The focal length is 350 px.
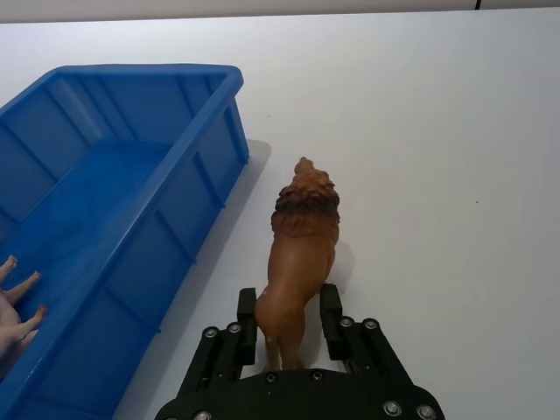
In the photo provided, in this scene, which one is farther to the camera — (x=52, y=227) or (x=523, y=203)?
(x=52, y=227)

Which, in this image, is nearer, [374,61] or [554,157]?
[554,157]

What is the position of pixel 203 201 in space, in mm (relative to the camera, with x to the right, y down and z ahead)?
(-49, -6, 225)

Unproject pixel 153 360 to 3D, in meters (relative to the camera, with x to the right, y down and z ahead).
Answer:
(-0.069, 0.083, 0.189)

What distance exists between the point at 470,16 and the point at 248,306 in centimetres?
40.1

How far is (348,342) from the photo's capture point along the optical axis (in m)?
0.14

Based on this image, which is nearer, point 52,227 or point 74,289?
point 74,289

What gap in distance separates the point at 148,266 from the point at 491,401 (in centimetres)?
17.4

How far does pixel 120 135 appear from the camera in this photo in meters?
0.32

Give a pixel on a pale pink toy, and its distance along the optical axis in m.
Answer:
(14,297), 0.218 m

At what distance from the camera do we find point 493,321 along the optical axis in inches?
6.86

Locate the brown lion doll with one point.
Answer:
(302, 245)

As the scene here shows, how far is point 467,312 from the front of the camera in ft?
0.59

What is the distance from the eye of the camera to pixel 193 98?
10.37 inches

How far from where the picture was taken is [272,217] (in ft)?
0.56

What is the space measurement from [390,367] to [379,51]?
33.2 cm

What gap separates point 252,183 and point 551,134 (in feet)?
0.72

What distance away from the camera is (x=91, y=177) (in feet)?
0.97

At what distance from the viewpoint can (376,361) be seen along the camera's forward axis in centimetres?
12.9
